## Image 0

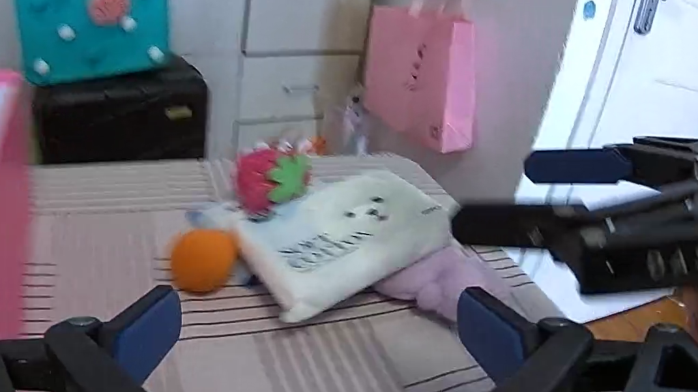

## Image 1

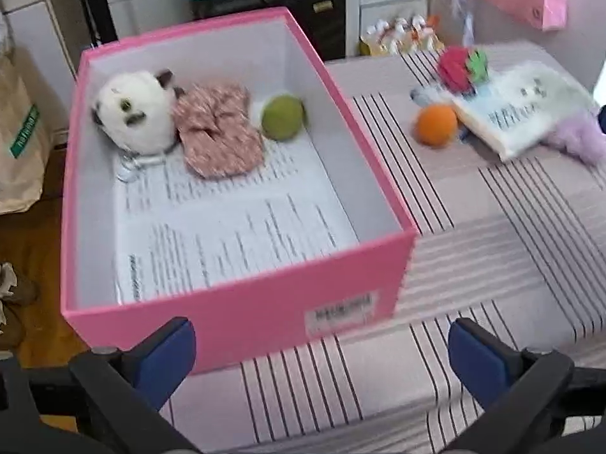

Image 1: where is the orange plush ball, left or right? Right.
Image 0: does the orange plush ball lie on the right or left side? Left.
